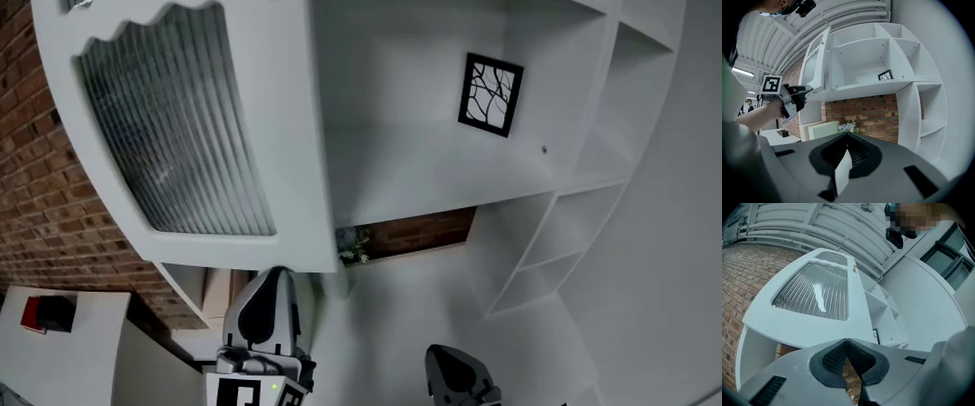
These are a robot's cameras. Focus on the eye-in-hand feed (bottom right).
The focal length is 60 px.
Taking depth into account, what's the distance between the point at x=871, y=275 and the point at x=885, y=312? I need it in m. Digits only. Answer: 1.07
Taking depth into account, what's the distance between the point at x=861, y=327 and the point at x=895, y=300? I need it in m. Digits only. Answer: 1.28
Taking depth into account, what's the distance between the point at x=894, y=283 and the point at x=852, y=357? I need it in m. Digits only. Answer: 1.54
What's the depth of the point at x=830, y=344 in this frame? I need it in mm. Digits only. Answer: 78
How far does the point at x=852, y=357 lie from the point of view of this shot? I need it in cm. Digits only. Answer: 8
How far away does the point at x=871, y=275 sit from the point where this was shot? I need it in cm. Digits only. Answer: 132
